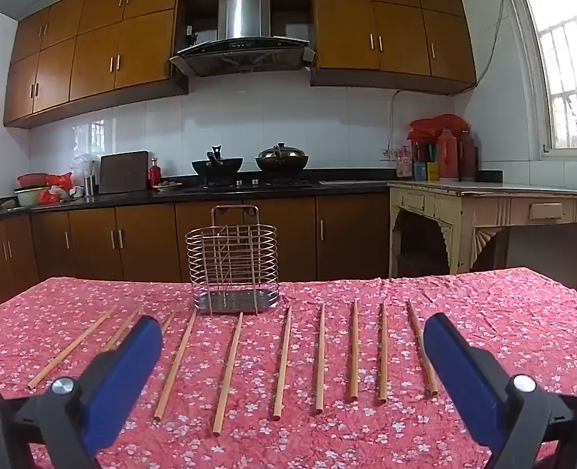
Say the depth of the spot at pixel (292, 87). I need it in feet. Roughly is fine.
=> Around 7 feet.
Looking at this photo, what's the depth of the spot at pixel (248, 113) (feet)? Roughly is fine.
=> Around 7 feet.
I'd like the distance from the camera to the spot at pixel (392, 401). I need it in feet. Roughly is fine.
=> Around 1 foot.
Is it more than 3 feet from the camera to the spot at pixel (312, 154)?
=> Yes.
